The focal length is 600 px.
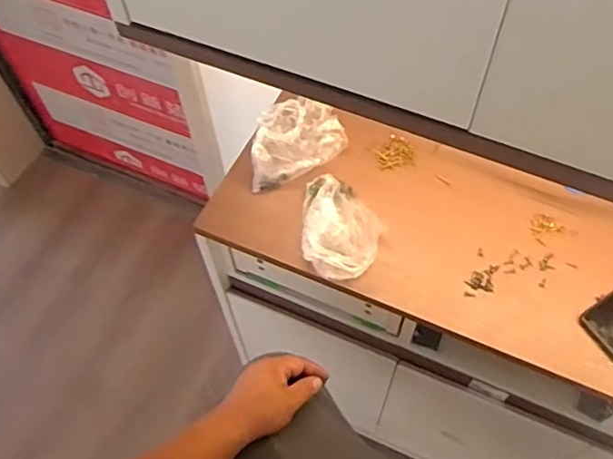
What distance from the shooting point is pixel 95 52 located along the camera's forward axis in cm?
204.2

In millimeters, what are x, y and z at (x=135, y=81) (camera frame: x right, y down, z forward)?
(-563, -491, 2017)

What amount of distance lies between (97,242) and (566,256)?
77.48 inches

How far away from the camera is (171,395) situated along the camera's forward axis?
2117 millimetres

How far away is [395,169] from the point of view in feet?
3.141

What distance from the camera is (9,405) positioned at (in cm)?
225.8

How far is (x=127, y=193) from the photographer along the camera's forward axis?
2.431m

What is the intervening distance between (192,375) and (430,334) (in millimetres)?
1313

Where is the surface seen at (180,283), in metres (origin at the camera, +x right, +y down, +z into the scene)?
(-0.466, 0.200, 2.251)

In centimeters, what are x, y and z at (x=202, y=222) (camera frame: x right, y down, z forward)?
(-16.4, -1.1, 95.4)

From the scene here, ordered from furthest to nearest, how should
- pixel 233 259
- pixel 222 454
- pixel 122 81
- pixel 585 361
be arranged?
pixel 122 81 → pixel 233 259 → pixel 585 361 → pixel 222 454

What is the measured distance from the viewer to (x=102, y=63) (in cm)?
203.6

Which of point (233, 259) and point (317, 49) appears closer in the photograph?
point (317, 49)

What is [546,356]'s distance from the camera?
787mm

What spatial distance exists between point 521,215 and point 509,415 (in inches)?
19.48

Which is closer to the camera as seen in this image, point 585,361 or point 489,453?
point 585,361

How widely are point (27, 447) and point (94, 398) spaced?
0.955 feet

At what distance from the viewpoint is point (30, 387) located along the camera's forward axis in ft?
7.445

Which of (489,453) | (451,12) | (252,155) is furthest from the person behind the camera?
(489,453)

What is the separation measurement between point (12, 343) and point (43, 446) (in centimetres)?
41.2

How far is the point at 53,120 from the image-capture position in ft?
8.323

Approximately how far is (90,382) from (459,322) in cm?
179.9

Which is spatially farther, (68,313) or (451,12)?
(68,313)
